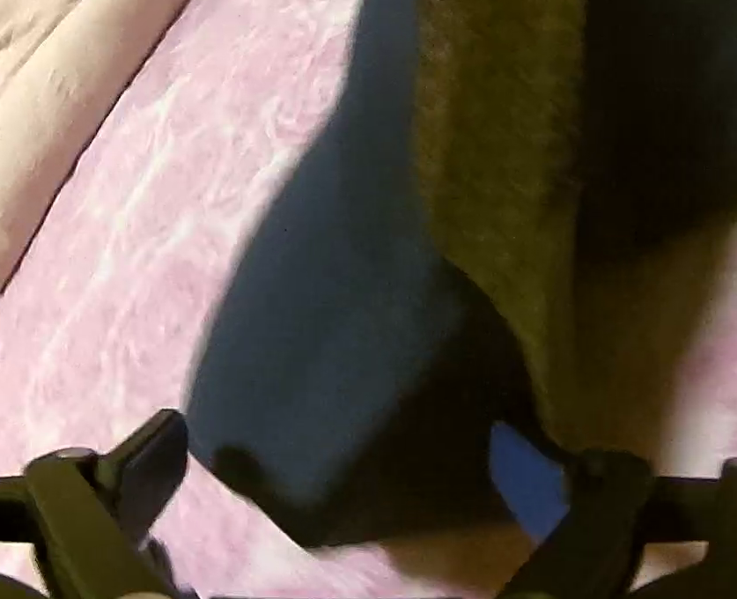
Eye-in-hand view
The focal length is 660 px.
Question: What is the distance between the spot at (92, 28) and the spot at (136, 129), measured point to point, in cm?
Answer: Somewhere around 23.8 cm.

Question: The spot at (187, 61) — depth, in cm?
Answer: That's 66.3 cm.

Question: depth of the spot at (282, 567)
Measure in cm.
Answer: The spot at (282, 567) sits about 24.5 cm away.

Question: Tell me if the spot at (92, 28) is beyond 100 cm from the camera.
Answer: No.

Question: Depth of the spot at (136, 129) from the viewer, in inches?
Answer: Roughly 25.8 in from the viewpoint.

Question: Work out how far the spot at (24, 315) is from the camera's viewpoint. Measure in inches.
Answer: I'd say 24.1 in.

